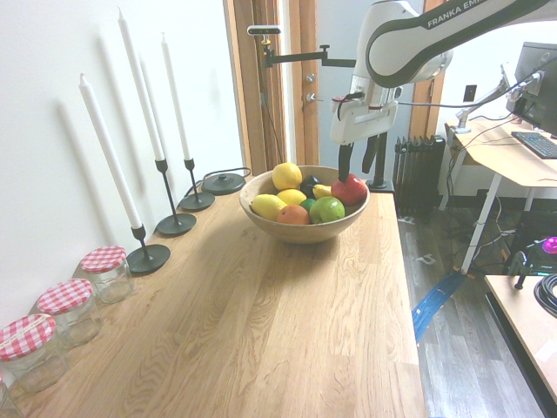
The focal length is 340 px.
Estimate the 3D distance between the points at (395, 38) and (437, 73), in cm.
13.2
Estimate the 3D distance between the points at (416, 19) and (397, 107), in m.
0.28
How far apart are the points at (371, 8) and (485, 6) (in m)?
0.23
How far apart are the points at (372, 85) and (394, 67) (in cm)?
13.1
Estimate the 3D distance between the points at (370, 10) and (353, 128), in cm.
21.1
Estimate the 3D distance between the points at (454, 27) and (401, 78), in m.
0.10
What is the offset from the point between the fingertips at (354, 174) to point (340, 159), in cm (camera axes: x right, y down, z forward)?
-4.2, -2.7, -5.3
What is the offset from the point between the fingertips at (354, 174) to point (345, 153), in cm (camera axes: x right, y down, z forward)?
-3.4, -3.7, -7.2
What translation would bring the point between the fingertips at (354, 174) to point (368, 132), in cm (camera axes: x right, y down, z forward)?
1.5, -8.3, -6.7
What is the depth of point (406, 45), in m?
0.52
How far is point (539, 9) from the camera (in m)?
0.43
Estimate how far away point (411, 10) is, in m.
0.61
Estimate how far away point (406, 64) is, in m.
0.53
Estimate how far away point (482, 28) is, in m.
0.46
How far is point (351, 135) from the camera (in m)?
0.69
